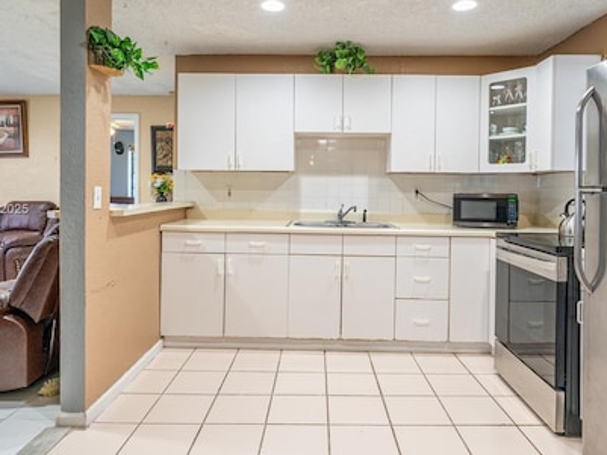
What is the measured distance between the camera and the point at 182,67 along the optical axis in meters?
3.83

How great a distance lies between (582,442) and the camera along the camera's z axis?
208cm

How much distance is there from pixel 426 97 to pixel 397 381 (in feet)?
7.30

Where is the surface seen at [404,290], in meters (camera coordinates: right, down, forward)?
(0.77, 0.47, 3.34)

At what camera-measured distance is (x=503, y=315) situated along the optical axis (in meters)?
2.98

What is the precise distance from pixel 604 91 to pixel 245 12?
2.16m

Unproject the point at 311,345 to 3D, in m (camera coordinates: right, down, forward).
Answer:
(0.06, 0.90, 3.44)

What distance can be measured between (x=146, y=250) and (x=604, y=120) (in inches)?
107

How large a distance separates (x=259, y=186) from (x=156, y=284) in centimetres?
124

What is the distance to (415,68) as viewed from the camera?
373cm

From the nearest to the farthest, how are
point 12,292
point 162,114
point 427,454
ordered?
point 427,454 < point 12,292 < point 162,114

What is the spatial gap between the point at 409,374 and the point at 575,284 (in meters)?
1.24

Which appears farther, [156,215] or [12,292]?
[156,215]

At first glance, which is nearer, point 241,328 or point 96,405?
point 96,405

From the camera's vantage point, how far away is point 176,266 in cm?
341

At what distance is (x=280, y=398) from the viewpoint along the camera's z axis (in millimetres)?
2641

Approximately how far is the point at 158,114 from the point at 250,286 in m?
3.49

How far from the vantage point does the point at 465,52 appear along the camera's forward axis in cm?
358

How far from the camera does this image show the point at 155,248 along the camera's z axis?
3.28 m

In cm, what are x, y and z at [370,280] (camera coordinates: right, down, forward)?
(51, 39, 336)

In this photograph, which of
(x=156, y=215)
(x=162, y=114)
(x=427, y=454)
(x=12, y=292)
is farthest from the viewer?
(x=162, y=114)

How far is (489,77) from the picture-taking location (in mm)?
3500

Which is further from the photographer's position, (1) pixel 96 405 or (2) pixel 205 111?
(2) pixel 205 111
